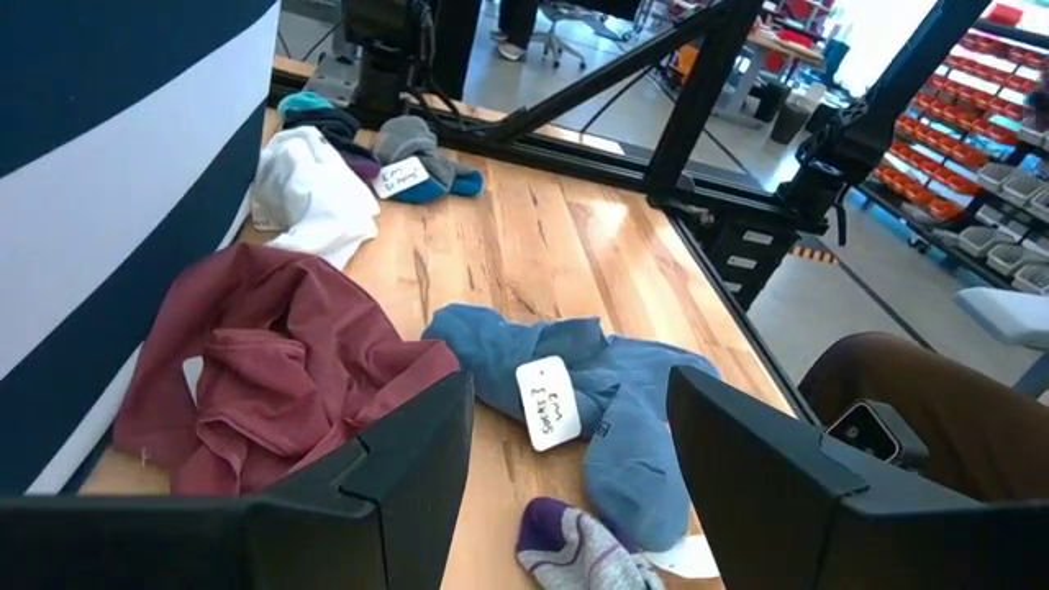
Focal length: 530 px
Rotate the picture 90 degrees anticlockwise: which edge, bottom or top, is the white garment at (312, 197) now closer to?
bottom
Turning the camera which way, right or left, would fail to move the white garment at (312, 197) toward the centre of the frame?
right
